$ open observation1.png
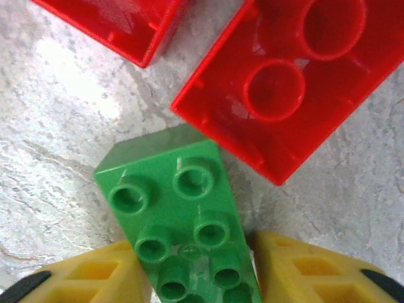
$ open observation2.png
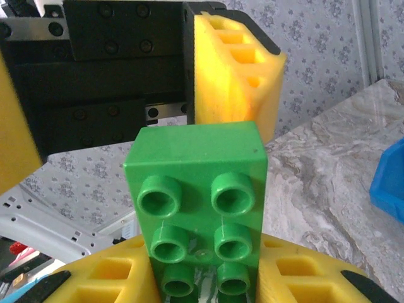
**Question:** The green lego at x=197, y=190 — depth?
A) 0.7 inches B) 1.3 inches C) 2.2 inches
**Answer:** C

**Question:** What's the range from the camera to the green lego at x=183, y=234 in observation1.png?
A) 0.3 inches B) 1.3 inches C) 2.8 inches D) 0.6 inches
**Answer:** C

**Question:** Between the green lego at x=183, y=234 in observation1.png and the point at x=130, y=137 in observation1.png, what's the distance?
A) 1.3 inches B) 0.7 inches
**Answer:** A

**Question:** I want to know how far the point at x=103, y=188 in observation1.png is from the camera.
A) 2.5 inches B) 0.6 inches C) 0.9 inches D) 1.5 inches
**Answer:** A

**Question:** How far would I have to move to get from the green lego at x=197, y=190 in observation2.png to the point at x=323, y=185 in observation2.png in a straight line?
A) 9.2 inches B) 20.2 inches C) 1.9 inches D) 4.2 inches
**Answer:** B

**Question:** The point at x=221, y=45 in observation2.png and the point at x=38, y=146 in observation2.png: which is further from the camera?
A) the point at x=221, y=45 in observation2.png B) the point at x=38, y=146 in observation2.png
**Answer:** B

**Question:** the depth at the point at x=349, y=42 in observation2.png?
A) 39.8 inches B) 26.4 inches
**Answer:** B

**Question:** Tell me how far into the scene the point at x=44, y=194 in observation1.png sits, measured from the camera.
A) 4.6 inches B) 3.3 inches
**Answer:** B

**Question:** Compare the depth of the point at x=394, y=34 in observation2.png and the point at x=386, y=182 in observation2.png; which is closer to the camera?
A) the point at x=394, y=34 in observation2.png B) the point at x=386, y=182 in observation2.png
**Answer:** B

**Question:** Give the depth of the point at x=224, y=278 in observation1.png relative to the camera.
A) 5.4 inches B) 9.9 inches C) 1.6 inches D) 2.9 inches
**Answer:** D

